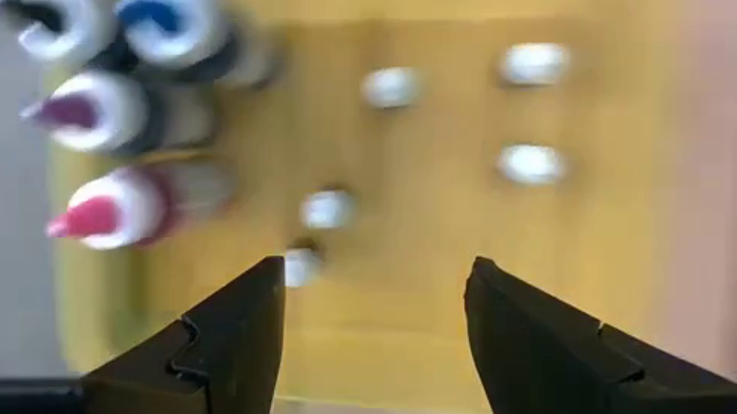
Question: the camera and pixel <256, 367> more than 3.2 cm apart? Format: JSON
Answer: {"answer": true}

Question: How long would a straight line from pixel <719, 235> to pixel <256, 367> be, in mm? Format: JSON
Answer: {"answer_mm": 260}

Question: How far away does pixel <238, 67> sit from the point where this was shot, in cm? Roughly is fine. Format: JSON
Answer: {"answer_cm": 21}

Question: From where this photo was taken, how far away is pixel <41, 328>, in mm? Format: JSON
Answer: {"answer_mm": 299}

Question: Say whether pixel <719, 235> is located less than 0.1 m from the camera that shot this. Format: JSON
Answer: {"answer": false}

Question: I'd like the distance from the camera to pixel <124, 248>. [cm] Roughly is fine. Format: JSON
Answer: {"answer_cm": 27}

